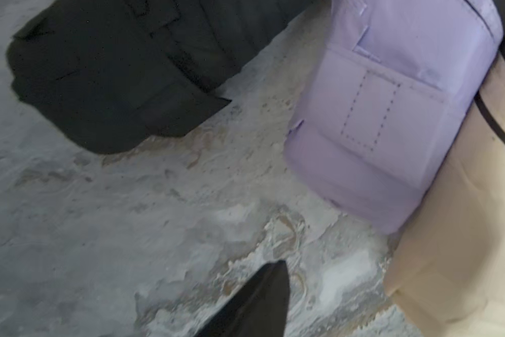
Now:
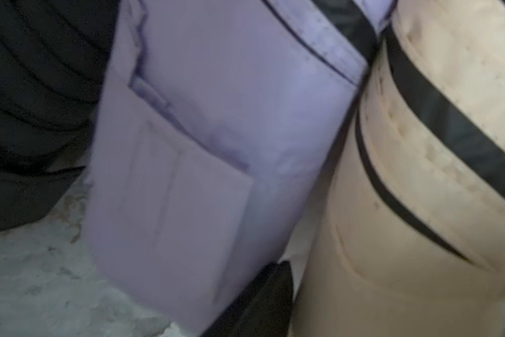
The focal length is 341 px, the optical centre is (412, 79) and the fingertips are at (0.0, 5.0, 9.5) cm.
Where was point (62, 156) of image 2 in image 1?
[221, 85]
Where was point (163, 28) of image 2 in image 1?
[381, 13]
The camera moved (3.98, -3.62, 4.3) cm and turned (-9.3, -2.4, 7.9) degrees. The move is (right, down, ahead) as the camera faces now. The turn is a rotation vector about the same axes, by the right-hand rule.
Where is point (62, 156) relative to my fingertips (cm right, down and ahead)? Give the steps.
Match in image 1: (221, 85)
Lens distortion: small
With the camera's turn undone = (221, 85) rotated by (9.3, 2.4, -7.9) degrees = (237, 55)
Parallax in x = 237 - 62 = 175 px
Pixels from centre = 237 - 412 = -175 px
Depth = (focal length * move right - pixels from centre * move ahead) / parallax = (341 * 3.98 - (-175) * 4.3) / 175 = (1357.18 - (-752.5)) / 175 = 2109.68 / 175 = 12.1 cm
Right of the camera: about -12.4 cm
Down from the camera: about 2.5 cm
Offset = (right, down, depth) - fingertips = (-12.4, 2.5, 12.1) - (0.0, 5.0, 9.5) = (-12.4, -2.5, 2.6) cm
Would the fingertips close on that exact spot? no
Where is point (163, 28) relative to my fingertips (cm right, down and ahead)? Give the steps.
Match in image 1: (381, 13)
Lens distortion: small
With the camera's turn undone = (381, 13) rotated by (9.3, 2.4, -7.9) degrees = (381, -42)
Parallax in x = 381 - 163 = 218 px
Pixels from centre = 381 - 412 = -31 px
Depth = (focal length * move right - pixels from centre * move ahead) / parallax = (341 * 3.98 - (-31) * 4.3) / 218 = (1357.18 - (-133.3)) / 218 = 1490.48 / 218 = 6.8 cm
Right of the camera = (x - centre x) * depth / focal length = (163 - 412) * 6.8 / 341 = -5.0 cm
Down from the camera = (y - centre y) * depth / focal length = (28 - 79) * 6.8 / 341 = -1.0 cm
Offset = (right, down, depth) - fingertips = (-5.0, -1.0, 6.8) - (0.0, 5.0, 9.5) = (-5.0, -6.0, -2.7) cm
Would the fingertips close on that exact spot? no
